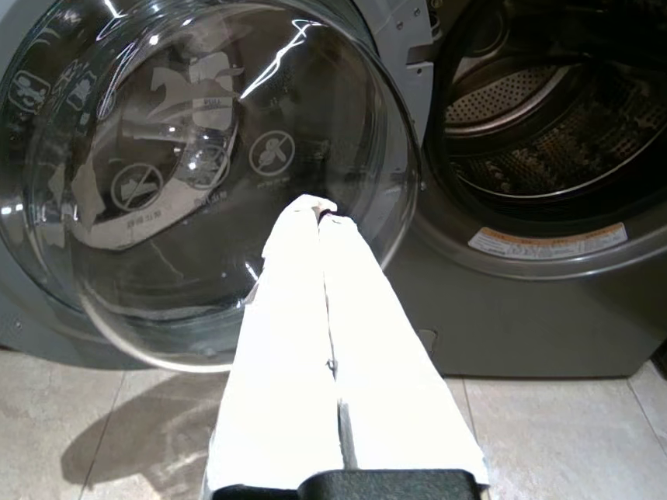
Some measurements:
1. The spot at pixel (57, 141) and the pale tiled floor at (7, 432): which one is nearer to the camera? Reply in plain English.
Checking the spot at pixel (57, 141) against the pale tiled floor at (7, 432), the one with less depth is the spot at pixel (57, 141).
2. The spot at pixel (516, 114) and the spot at pixel (429, 271): which one is nearer to the camera? Reply in plain English.
Checking the spot at pixel (516, 114) against the spot at pixel (429, 271), the one with less depth is the spot at pixel (429, 271).
3. The spot at pixel (546, 81) and the spot at pixel (48, 244): which one is nearer to the camera? Reply in plain English.
Checking the spot at pixel (546, 81) against the spot at pixel (48, 244), the one with less depth is the spot at pixel (48, 244).
4. The spot at pixel (549, 408) and the spot at pixel (326, 4): which one is nearer to the camera? Reply in plain English.
Checking the spot at pixel (549, 408) against the spot at pixel (326, 4), the one with less depth is the spot at pixel (326, 4).
5. So how far is the spot at pixel (549, 408) from the pale tiled floor at (7, 432)? [m] Reply in plain English.
Measured point to point, the spot at pixel (549, 408) and the pale tiled floor at (7, 432) are 1.044m apart.
